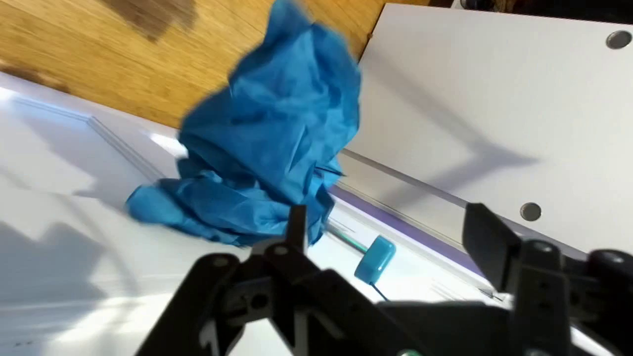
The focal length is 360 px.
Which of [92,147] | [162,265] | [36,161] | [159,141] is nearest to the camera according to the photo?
[162,265]

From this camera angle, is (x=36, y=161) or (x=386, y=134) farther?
(x=386, y=134)

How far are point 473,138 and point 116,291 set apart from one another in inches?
49.94

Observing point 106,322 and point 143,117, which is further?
point 143,117

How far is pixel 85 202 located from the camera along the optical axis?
369 millimetres

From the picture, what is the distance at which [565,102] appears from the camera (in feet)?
3.738

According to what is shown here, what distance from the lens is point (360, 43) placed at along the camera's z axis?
1653mm

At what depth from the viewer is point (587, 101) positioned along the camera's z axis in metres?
1.105

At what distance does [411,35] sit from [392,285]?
1274 mm

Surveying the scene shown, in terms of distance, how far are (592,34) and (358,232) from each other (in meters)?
1.007

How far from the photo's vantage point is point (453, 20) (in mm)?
1420

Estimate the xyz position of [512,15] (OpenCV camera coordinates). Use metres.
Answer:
(0.684, -0.583, 1.284)

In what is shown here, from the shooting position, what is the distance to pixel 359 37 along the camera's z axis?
5.362ft

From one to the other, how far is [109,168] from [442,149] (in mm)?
1127

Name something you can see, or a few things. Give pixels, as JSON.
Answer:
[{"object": "crumpled blue cloth", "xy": [281, 114]}, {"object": "handle", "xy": [375, 260]}]

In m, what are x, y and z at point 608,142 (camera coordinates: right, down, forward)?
(0.841, -0.111, 1.055)

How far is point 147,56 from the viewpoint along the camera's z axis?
1063 mm

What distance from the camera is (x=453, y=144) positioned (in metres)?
1.331
